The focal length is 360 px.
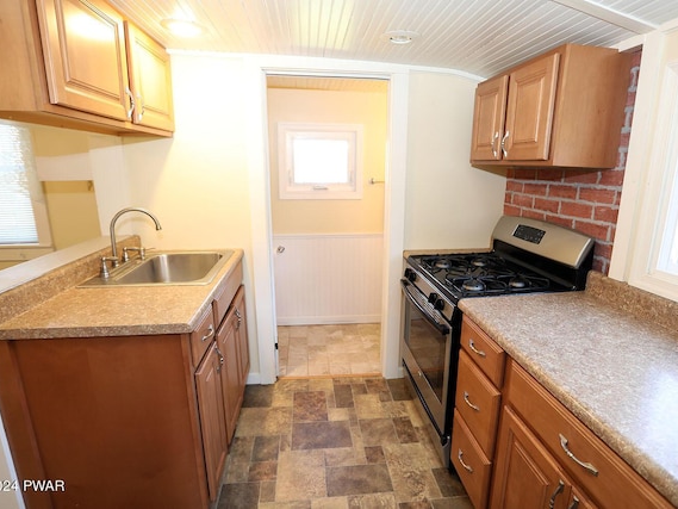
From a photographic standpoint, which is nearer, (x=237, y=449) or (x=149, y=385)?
(x=149, y=385)

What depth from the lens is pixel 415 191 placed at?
2349mm

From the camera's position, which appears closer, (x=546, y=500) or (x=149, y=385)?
(x=546, y=500)

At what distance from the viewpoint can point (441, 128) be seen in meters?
2.28

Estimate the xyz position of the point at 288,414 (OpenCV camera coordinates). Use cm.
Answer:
(-31, 100, 224)

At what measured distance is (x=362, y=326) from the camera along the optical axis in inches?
136

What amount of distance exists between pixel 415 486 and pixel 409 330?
849 millimetres

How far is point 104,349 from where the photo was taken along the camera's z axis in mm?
1304

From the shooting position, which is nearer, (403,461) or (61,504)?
(61,504)

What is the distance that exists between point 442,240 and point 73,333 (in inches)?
80.9

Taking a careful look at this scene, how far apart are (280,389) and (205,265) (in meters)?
1.00

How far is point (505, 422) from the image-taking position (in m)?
1.26

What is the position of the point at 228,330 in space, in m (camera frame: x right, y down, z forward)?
(-0.58, 0.40, 1.89)

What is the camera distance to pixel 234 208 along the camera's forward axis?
227cm

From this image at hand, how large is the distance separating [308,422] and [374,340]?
1.15 m

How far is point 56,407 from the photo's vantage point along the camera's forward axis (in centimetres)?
133

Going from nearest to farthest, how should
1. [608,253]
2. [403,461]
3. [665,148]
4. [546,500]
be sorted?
[546,500]
[665,148]
[608,253]
[403,461]

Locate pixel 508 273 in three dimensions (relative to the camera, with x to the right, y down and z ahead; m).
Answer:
(0.93, 0.10, 1.91)

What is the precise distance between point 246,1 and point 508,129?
134 cm

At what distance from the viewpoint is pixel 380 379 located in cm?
259

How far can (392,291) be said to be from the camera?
247cm

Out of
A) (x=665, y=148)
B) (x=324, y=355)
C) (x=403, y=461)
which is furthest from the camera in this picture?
(x=324, y=355)

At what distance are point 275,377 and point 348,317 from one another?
1.09 metres
